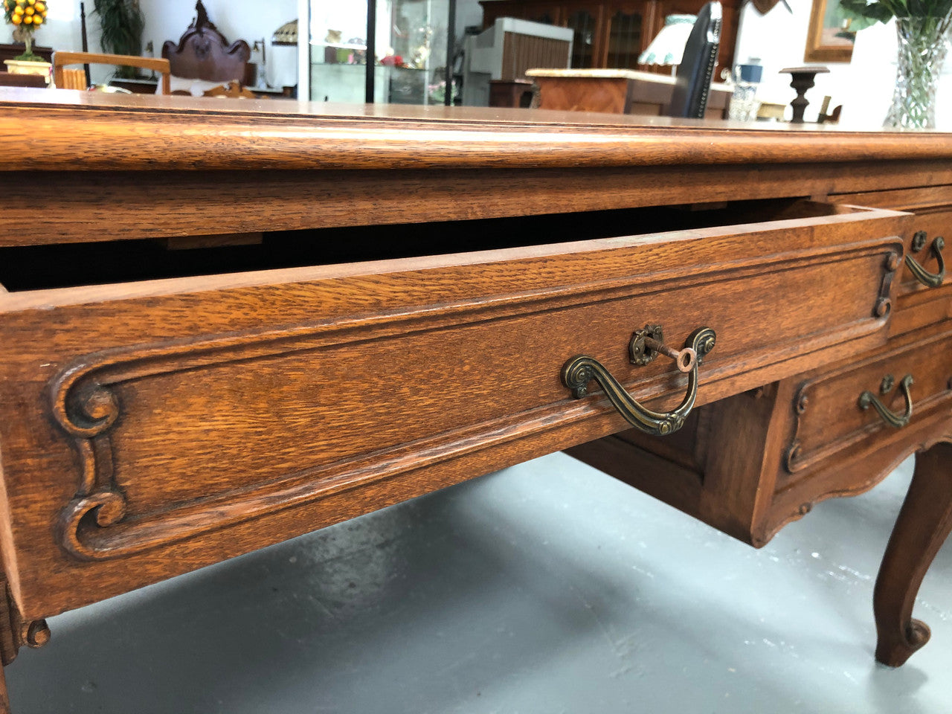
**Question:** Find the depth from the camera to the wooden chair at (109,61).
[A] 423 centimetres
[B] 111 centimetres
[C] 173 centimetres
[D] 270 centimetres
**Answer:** [A]

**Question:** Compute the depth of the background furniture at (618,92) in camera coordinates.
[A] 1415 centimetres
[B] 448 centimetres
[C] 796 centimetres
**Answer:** [B]

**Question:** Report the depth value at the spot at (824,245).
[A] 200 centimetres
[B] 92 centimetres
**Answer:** [A]

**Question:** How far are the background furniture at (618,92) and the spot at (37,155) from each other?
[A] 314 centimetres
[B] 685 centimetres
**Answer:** [A]

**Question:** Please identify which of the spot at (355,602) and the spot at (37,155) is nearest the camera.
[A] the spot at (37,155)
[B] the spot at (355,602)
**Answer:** [A]

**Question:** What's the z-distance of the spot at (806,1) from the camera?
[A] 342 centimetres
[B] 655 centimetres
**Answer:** [B]

